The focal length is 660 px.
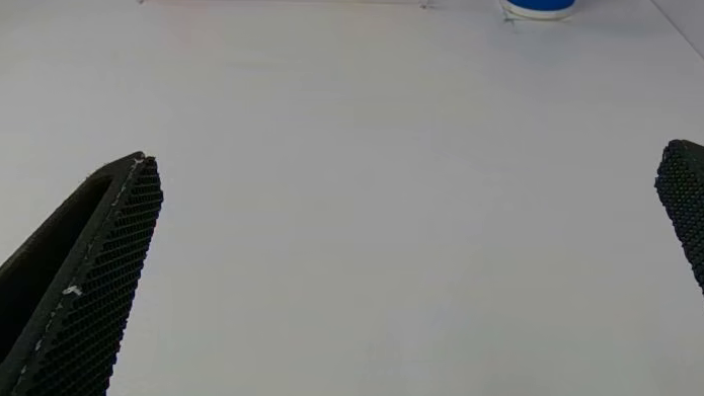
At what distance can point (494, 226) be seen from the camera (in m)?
0.33

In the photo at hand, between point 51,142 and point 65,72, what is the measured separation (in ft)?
0.28

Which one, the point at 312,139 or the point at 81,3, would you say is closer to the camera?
the point at 312,139

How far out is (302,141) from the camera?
38.2 centimetres

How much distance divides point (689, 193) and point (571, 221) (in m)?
0.22

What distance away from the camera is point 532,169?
0.36 metres

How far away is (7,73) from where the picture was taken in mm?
440

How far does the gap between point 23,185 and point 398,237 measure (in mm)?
198

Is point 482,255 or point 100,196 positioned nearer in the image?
point 100,196

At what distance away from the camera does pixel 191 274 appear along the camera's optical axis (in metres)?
0.30

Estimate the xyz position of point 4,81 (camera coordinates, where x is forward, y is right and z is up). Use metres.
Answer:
(0.430, -0.227, 0.076)

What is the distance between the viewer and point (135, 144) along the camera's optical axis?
1.236 feet

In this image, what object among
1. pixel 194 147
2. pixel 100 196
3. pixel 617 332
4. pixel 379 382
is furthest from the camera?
pixel 194 147

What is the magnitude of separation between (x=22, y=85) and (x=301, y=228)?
23.2 centimetres

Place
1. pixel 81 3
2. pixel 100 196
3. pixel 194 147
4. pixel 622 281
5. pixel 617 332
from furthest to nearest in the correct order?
pixel 81 3 > pixel 194 147 > pixel 622 281 > pixel 617 332 > pixel 100 196

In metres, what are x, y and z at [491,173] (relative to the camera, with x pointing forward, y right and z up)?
(0.362, 0.077, 0.013)

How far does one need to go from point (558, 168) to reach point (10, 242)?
284 mm

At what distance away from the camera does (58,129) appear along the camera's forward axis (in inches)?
15.30

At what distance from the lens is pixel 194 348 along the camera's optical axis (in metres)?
0.27

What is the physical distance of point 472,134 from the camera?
15.40 inches

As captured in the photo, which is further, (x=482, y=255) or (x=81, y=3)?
(x=81, y=3)

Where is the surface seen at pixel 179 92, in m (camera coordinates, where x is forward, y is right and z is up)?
(0.423, -0.110, 0.067)

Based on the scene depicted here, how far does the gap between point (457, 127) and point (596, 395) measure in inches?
7.49
